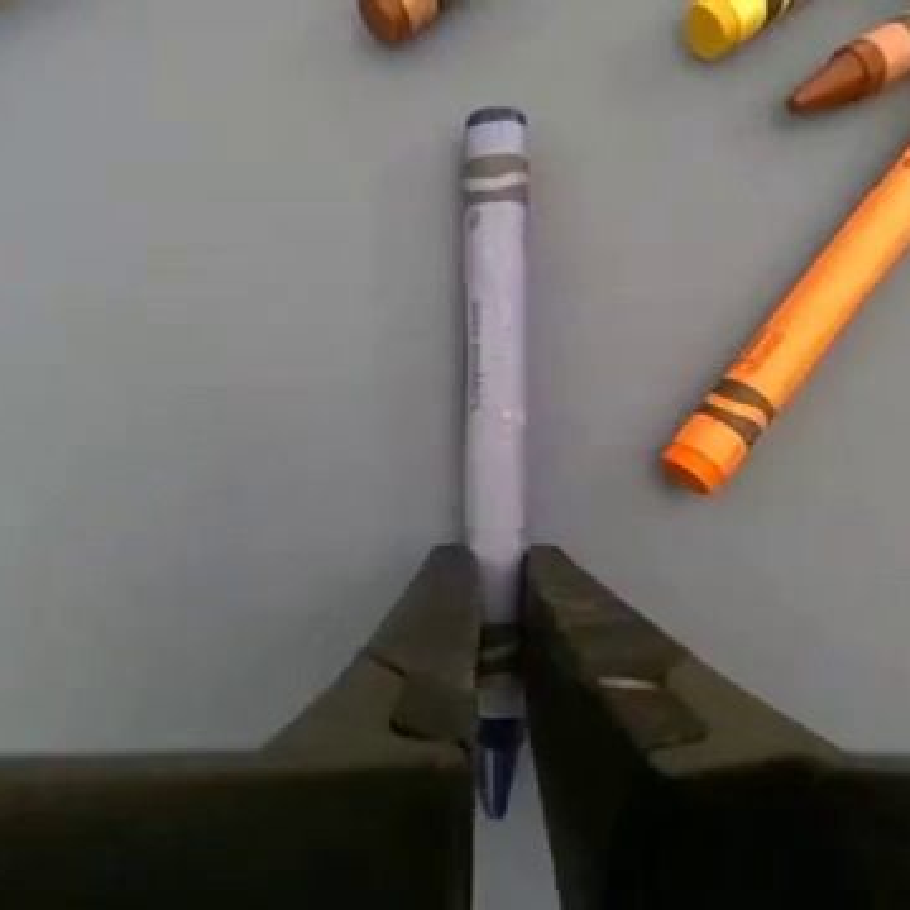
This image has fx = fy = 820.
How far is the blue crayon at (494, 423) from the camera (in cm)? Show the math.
Actual size: about 9.2 cm
Edges: (494, 107), (494, 817)
Size in the image = 817 - 107 = 710 px
Distance from the camera = focal length * actual size / size in the image = 820 * 9.2 / 710 = 10.6 cm
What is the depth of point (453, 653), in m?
0.073
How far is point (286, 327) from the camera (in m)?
0.107
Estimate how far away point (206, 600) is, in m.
0.103
